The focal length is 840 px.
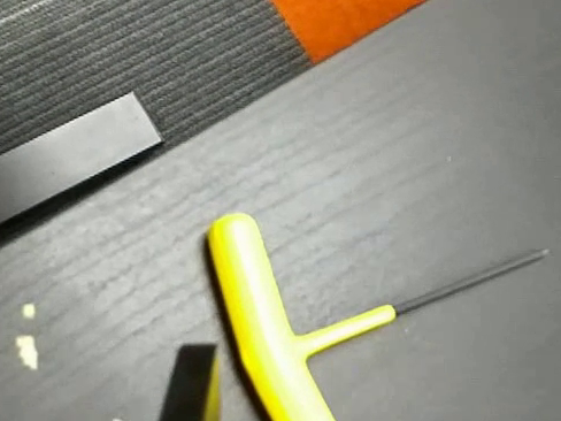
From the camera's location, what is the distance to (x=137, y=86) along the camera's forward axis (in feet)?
3.565

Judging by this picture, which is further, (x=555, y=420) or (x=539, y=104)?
(x=539, y=104)

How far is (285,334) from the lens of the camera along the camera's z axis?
227 millimetres

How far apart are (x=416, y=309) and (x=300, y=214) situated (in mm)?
45

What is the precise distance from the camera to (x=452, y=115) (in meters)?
0.274

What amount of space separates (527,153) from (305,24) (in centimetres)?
99.0

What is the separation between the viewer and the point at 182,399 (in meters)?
0.130

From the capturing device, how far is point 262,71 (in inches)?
45.86

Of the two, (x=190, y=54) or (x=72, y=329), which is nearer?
(x=72, y=329)

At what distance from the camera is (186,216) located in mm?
238

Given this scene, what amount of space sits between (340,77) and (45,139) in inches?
29.37

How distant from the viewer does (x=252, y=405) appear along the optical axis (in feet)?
0.745

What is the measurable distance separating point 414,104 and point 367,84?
0.054ft

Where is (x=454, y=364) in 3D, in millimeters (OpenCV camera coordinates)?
(52, 46, 248)

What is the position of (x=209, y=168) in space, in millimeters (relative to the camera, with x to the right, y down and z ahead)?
(-20, -12, 245)

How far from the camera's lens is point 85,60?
1.072 metres

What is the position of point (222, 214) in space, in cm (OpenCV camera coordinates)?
(-1.7, 0.1, 24.2)

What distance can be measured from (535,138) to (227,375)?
0.131 m

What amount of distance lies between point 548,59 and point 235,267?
0.455 ft

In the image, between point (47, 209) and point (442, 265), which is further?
point (47, 209)

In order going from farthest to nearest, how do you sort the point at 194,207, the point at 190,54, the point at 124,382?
the point at 190,54 > the point at 194,207 > the point at 124,382

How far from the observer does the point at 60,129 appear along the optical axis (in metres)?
0.964

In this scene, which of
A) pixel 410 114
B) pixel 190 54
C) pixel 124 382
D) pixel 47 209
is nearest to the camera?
pixel 124 382
